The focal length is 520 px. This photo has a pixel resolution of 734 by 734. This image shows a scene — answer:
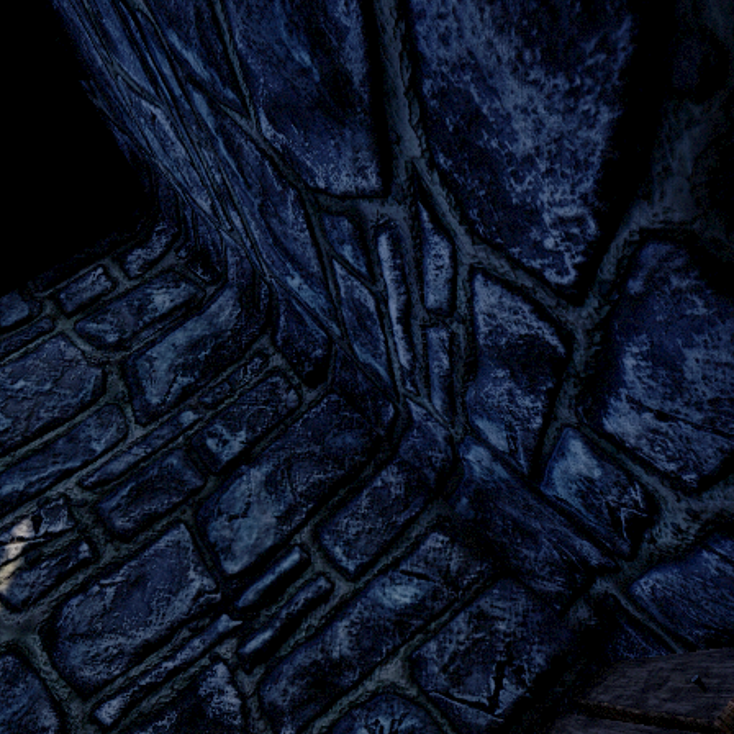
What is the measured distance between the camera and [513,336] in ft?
4.76

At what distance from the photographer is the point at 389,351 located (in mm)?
2413

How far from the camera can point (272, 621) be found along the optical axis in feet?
9.11

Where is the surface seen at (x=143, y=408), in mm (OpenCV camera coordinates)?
(-1500, 296, 3651)

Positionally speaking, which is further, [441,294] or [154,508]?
[154,508]

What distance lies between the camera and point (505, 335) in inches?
58.3

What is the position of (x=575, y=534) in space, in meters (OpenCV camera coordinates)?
(0.82, 0.66, 1.96)

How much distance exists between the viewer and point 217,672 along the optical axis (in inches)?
106

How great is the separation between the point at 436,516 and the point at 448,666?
2.46 feet

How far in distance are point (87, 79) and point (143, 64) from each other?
1.67 metres

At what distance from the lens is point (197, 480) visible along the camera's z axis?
3.30 metres

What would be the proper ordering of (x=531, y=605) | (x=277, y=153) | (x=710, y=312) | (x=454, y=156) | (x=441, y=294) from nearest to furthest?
(x=710, y=312)
(x=454, y=156)
(x=441, y=294)
(x=277, y=153)
(x=531, y=605)

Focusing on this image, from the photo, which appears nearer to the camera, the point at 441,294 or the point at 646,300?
the point at 646,300

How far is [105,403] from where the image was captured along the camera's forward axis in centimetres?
372

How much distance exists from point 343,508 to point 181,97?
88.3 inches

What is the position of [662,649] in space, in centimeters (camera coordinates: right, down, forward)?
(119, 114, 196)

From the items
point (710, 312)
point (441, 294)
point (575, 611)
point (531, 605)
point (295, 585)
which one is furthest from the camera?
point (295, 585)

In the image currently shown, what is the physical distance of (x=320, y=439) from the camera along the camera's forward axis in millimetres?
3323

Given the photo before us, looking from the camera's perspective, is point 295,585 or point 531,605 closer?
point 531,605

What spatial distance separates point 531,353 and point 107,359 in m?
3.41

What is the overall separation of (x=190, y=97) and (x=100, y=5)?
0.74m

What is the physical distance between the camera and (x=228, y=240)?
12.1 feet

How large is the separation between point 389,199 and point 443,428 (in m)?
1.24
